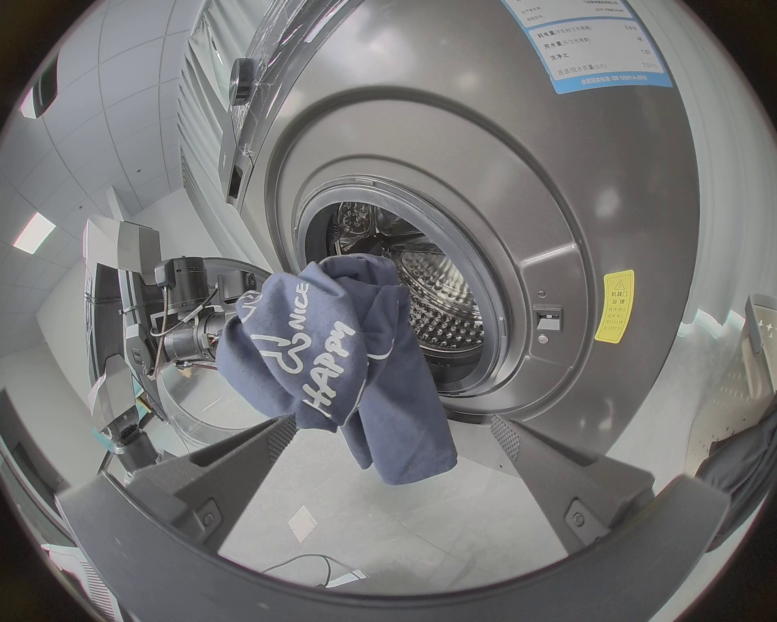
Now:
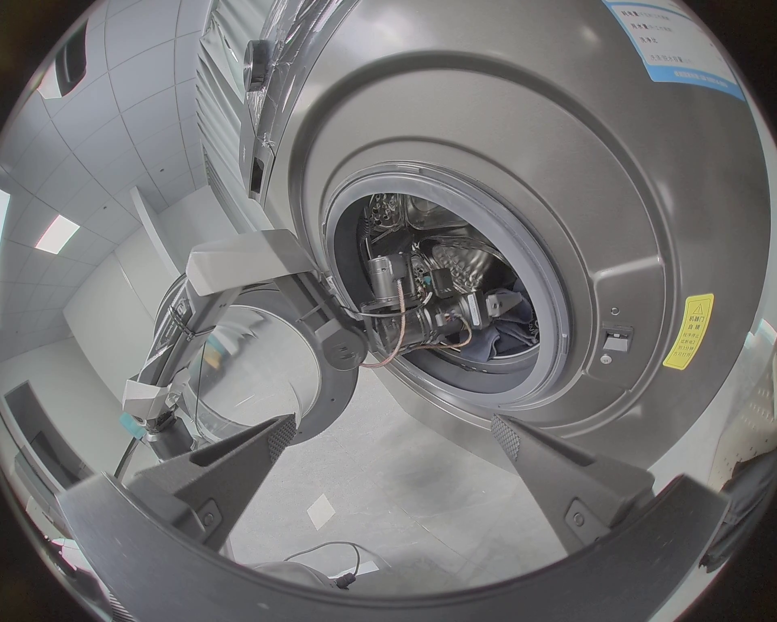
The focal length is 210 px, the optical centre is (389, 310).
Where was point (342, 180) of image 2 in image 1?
[312, 190]
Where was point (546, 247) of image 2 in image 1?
[477, 243]
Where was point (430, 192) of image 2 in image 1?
[382, 201]
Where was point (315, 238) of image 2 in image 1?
[287, 242]
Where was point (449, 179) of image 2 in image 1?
[397, 190]
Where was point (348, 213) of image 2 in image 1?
[317, 219]
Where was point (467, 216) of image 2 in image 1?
[412, 221]
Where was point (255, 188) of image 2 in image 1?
[233, 194]
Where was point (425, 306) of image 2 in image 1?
moved
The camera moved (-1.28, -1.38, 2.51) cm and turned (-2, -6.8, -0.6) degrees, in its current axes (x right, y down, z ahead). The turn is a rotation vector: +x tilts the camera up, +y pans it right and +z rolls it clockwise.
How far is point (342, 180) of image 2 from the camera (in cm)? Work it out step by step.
In image 1: (312, 190)
Lens distortion: too large to triangulate
Depth ≈ 18.0 cm
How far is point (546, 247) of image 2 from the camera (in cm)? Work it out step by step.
In image 1: (477, 243)
Lens distortion: too large to triangulate
Depth ≈ 9.8 cm
